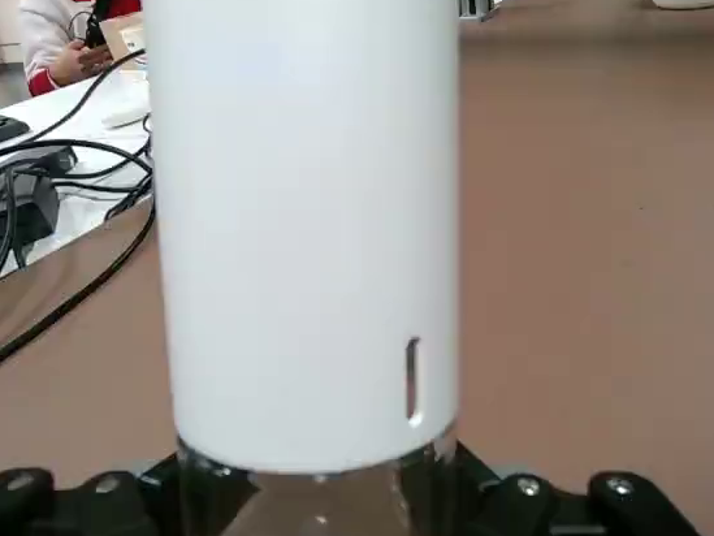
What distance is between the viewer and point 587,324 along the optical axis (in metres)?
0.213

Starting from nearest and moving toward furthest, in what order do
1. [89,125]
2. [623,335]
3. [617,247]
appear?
[623,335], [617,247], [89,125]

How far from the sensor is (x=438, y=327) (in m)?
0.094

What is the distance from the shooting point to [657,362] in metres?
0.190

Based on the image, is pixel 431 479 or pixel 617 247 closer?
pixel 431 479

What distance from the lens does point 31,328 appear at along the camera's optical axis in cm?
28.4

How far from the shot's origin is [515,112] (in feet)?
1.405

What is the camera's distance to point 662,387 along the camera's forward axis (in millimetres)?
181

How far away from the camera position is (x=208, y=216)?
0.275ft

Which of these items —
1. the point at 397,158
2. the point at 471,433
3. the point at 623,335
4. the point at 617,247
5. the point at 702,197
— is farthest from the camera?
the point at 702,197

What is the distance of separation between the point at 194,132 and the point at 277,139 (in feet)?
0.049

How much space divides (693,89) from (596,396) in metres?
0.340

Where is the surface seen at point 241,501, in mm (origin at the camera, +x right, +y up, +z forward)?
(-22, -44, 95)

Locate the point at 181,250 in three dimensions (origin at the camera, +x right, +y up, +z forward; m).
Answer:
(-0.031, 0.003, 0.089)

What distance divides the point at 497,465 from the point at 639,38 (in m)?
0.552

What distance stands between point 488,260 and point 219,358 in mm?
199

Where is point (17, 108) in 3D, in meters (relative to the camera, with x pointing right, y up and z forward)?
(-0.600, 0.282, 0.886)

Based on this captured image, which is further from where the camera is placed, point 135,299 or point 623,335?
point 135,299

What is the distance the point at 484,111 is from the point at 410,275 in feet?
1.299

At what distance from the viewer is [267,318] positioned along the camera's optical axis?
8.4cm

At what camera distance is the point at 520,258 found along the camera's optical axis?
0.854ft

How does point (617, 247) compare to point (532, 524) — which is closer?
point (532, 524)

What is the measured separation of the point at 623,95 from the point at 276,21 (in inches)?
16.74
